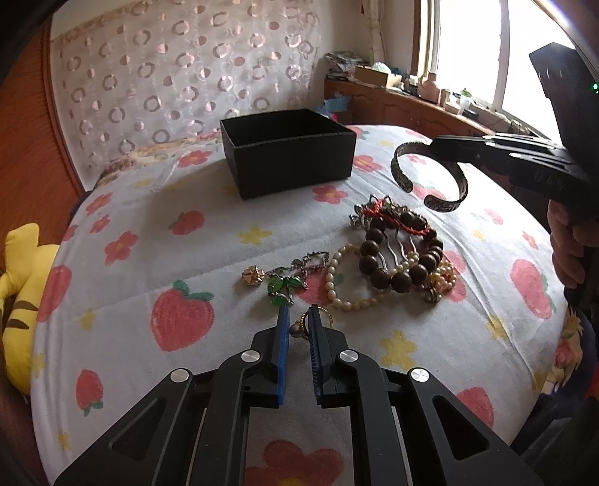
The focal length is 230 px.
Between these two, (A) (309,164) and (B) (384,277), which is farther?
(A) (309,164)

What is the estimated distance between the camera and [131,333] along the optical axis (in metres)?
0.12

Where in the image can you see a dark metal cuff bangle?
(431, 176)

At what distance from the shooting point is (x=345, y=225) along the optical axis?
0.20m

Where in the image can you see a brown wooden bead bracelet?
[403, 254]

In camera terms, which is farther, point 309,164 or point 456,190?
point 456,190

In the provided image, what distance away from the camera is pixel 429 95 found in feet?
3.81

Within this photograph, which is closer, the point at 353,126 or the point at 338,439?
the point at 338,439

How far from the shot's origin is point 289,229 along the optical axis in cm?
19.2

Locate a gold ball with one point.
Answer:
[253,277]

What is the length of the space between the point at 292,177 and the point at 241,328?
15.4 centimetres

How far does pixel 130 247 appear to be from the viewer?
0.18 m

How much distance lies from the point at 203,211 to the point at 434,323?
220mm

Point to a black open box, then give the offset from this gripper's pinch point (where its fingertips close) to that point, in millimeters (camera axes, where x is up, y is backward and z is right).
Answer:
(288, 150), offset (131, -67, -9)

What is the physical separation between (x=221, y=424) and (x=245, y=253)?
14.0 centimetres

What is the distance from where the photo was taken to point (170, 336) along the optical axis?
0.12 meters

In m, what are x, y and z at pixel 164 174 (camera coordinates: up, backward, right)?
(0.116, -0.276, -0.195)

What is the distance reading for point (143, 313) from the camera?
0.441 feet

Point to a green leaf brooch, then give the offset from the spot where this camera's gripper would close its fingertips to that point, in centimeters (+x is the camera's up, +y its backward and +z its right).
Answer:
[283,288], offset (1.3, -1.8, -1.0)

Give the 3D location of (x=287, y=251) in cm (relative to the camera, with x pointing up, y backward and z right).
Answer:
(0.2, -17.5, -0.9)

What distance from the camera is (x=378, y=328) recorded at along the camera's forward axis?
0.13 meters

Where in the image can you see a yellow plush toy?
(23,299)

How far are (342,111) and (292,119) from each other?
1.73 metres
